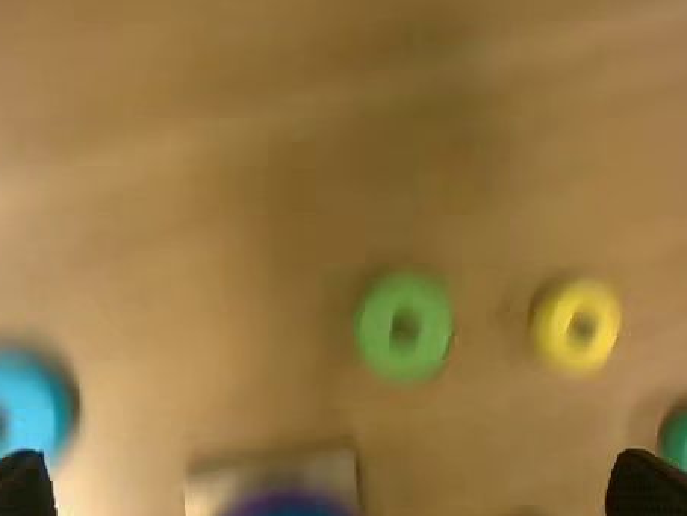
* **the point at (686, 327) depth estimate:** 38.0 cm.
* **measured depth of the point at (373, 424):** 32.1 cm.
* **depth to the point at (195, 362):** 30.0 cm.
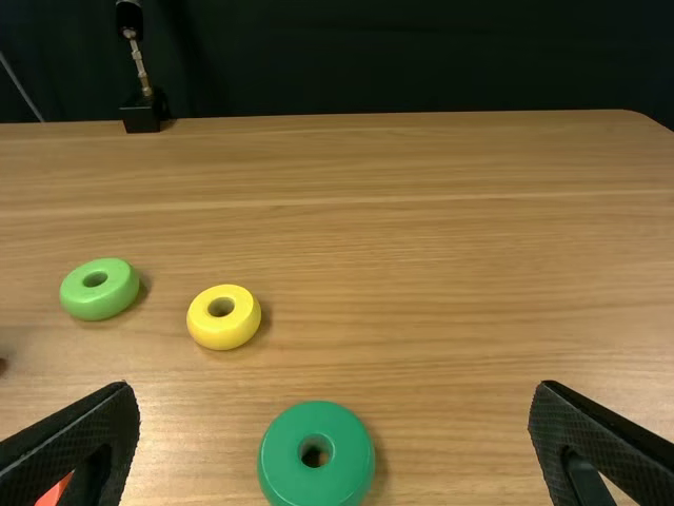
* **the point at (241, 79) depth estimate:** 65.1 cm.
* **measured depth of the point at (251, 421):** 23.4 cm.
* **depth to the point at (322, 69):** 63.8 cm.
